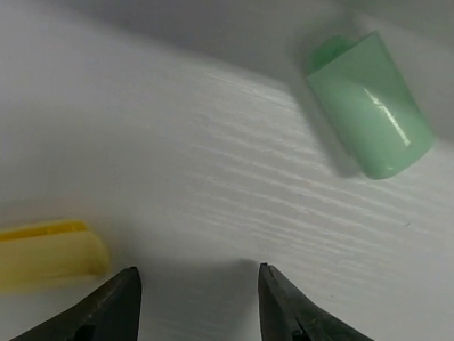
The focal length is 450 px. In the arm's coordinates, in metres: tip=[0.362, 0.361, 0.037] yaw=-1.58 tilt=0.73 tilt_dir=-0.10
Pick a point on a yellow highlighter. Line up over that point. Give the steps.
Yellow highlighter: at (25, 258)
Spot straight below the gripper: (197, 271)
Error right in the picture ≈ -0.054 m
Error up in the picture ≈ 0.009 m
Picture right, in the arm's axes = (cos(yaw), sin(yaw)) = (cos(-1.58), sin(-1.58)) = (-0.009, -1.000)
Picture up, in the arm's axes = (-sin(yaw), cos(yaw)) = (1.000, -0.009)
Move = error right * picture right + error up * picture up = -0.054 * (-0.009, -1.000) + 0.009 * (1.000, -0.009) = (0.009, 0.054) m
New position = tip + move = (0.362, 0.361) + (0.009, 0.054) = (0.371, 0.415) m
Length of the move = sqrt(0.009^2 + 0.054^2) = 0.055 m
Already lined up (within 0.02 m)? 0.055 >= 0.02, so no
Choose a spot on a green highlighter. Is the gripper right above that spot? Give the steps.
Green highlighter: at (361, 89)
Spot straight below the gripper: (197, 271)
Error right in the picture ≈ 0.048 m
Error up in the picture ≈ 0.058 m
Picture right, in the arm's axes = (cos(yaw), sin(yaw)) = (cos(-1.58), sin(-1.58)) = (-0.009, -1.000)
Picture up, in the arm's axes = (-sin(yaw), cos(yaw)) = (1.000, -0.009)
Move = error right * picture right + error up * picture up = 0.048 * (-0.009, -1.000) + 0.058 * (1.000, -0.009) = (0.058, -0.049) m
New position = tip + move = (0.362, 0.361) + (0.058, -0.049) = (0.420, 0.312) m
Length of the move = sqrt(0.058^2 + (-0.049)^2) = 0.076 m
Lined up (within 0.02 m)? 0.076 >= 0.02, so no
